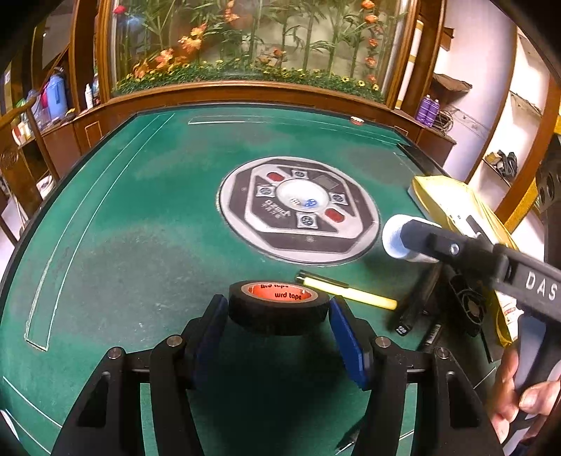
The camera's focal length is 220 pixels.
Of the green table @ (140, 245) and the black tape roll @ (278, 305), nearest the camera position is the black tape roll.
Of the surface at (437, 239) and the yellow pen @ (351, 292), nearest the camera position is the surface at (437, 239).
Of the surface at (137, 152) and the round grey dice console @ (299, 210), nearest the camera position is the round grey dice console @ (299, 210).
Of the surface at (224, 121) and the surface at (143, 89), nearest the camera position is the surface at (224, 121).
